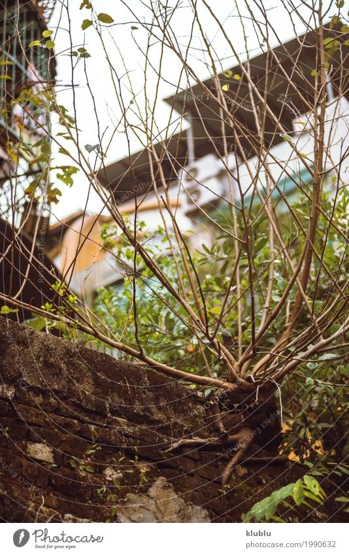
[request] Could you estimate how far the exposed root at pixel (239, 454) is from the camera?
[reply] 3.00 m, roughly.
